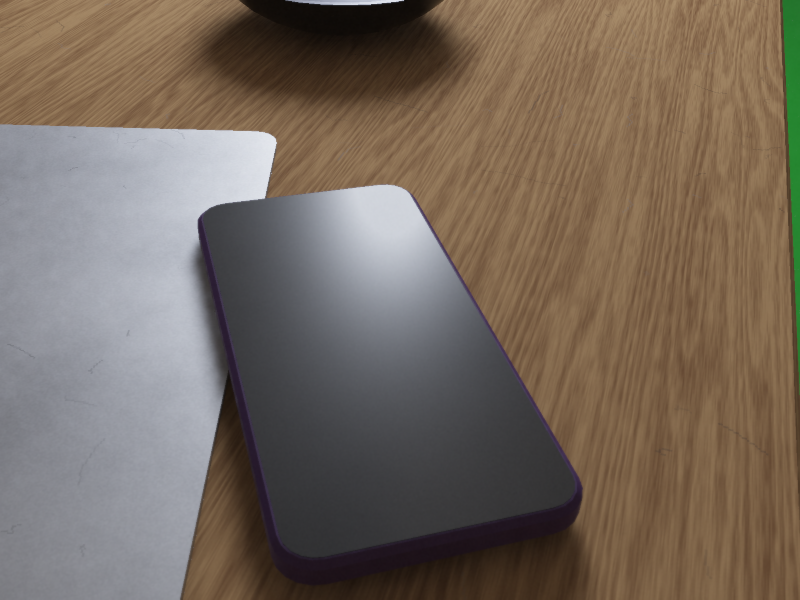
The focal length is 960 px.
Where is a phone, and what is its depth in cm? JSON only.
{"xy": [373, 389], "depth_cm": 24.3}
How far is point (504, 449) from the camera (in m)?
0.228
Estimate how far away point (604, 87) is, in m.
0.422
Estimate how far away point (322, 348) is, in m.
0.255
